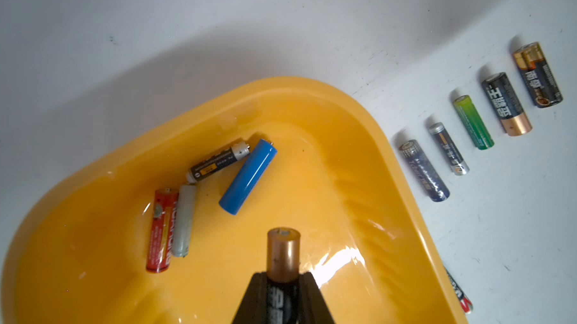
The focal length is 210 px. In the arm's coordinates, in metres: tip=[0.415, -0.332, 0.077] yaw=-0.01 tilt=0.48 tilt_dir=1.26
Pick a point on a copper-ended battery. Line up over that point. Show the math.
Copper-ended battery: pixel (283, 250)
Spot straight below the gripper: (284, 281)
Gap right in the picture: about -0.002 m
Gap up in the picture: about 0.020 m
Picture right, in the arm's axes = (cos(yaw), sin(yaw)) = (cos(-0.01), sin(-0.01)) = (1.000, -0.010)
Picture up, in the arm's axes = (-sin(yaw), cos(yaw)) = (0.010, 1.000)
Move = gap right * picture right + gap up * picture up = -0.002 * (1.000, -0.010) + 0.020 * (0.010, 1.000) = (-0.002, 0.020) m
Target = tip + move = (0.415, -0.332) + (-0.002, 0.020) = (0.413, -0.312) m
Distance to move = sqrt((-0.002)^2 + 0.020^2) = 0.02010 m
Lined up to begin with (within 0.02 m)? 0.02010 >= 0.02, so no
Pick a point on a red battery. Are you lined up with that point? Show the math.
Red battery: pixel (161, 230)
Spot straight below the gripper: (284, 281)
Gap right in the picture: about -0.069 m
Gap up in the picture: about 0.010 m
Picture right, in the arm's axes = (cos(yaw), sin(yaw)) = (cos(-0.01), sin(-0.01)) = (1.000, -0.010)
Picture up, in the arm's axes = (-sin(yaw), cos(yaw)) = (0.010, 1.000)
Move = gap right * picture right + gap up * picture up = -0.069 * (1.000, -0.010) + 0.010 * (0.010, 1.000) = (-0.069, 0.011) m
Target = tip + move = (0.415, -0.332) + (-0.069, 0.011) = (0.346, -0.321) m
Distance to move = sqrt((-0.069)^2 + 0.011^2) = 0.070 m
Lined up (within 0.02 m)? 0.070 >= 0.02, so no
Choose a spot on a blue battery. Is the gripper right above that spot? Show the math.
Blue battery: pixel (248, 176)
Spot straight below the gripper: (284, 281)
Gap right in the picture: about -0.015 m
Gap up in the picture: about 0.041 m
Picture right, in the arm's axes = (cos(yaw), sin(yaw)) = (cos(-0.01), sin(-0.01)) = (1.000, -0.010)
Picture up, in the arm's axes = (-sin(yaw), cos(yaw)) = (0.010, 1.000)
Move = gap right * picture right + gap up * picture up = -0.015 * (1.000, -0.010) + 0.041 * (0.010, 1.000) = (-0.015, 0.041) m
Target = tip + move = (0.415, -0.332) + (-0.015, 0.041) = (0.400, -0.291) m
Distance to move = sqrt((-0.015)^2 + 0.041^2) = 0.044 m
Lined up (within 0.02 m)? 0.044 >= 0.02, so no
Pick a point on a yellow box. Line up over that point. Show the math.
Yellow box: pixel (377, 163)
Spot straight below the gripper: (284, 281)
Gap right in the picture: about 0.051 m
Gap up in the picture: about 0.049 m
Picture right, in the arm's axes = (cos(yaw), sin(yaw)) = (cos(-0.01), sin(-0.01)) = (1.000, -0.010)
Picture up, in the arm's axes = (-sin(yaw), cos(yaw)) = (0.010, 1.000)
Move = gap right * picture right + gap up * picture up = 0.051 * (1.000, -0.010) + 0.049 * (0.010, 1.000) = (0.051, 0.048) m
Target = tip + move = (0.415, -0.332) + (0.051, 0.048) = (0.466, -0.284) m
Distance to move = sqrt(0.051^2 + 0.048^2) = 0.070 m
Lined up to begin with (within 0.02 m)? 0.070 >= 0.02, so no
